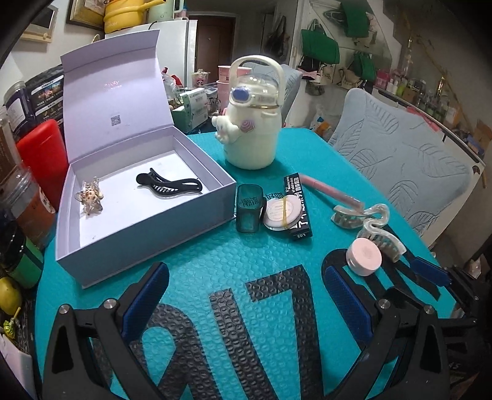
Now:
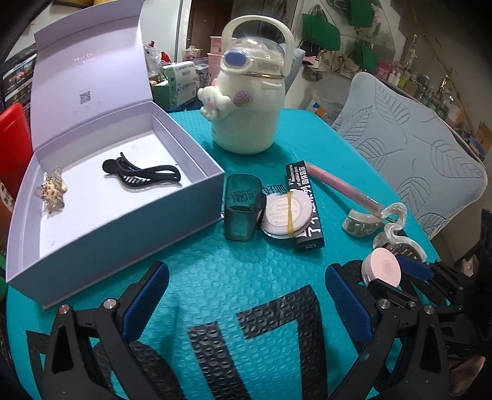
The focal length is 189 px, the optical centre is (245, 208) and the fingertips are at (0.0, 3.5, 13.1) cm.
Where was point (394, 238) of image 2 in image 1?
[371, 228]
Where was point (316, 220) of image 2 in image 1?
[305, 215]
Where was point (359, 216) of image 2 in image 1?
[341, 209]
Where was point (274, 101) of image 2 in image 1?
[272, 127]
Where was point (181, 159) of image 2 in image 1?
[201, 173]
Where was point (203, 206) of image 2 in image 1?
[219, 208]
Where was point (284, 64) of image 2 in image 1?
[278, 95]
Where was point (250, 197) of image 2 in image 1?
[255, 202]
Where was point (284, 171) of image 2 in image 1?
[283, 181]
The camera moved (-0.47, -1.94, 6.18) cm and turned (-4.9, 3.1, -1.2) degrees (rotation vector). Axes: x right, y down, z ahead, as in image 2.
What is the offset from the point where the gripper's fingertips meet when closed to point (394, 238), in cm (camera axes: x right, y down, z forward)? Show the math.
In image 1: (371, 228)
Lens distortion: too large to triangulate
Depth ~ 15.6 cm
Right of the camera ~ 16.3 cm
Down from the camera ~ 3.3 cm
Offset = (right, down, depth) - fingertips = (16.3, 3.3, 15.6) - (0.0, 3.5, 13.1) = (16.3, -0.2, 2.5) cm
Would the fingertips close on that exact spot? no
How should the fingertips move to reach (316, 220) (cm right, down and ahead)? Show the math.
In image 1: (305, 215)
Lens distortion: too large to triangulate
Depth ~ 16.4 cm
Right of the camera ~ 6.6 cm
Down from the camera ~ 1.1 cm
Offset = (right, down, depth) - fingertips = (6.6, 1.1, 16.4) - (0.0, 3.5, 13.1) = (6.6, -2.4, 3.3) cm
Would the fingertips close on that exact spot? no
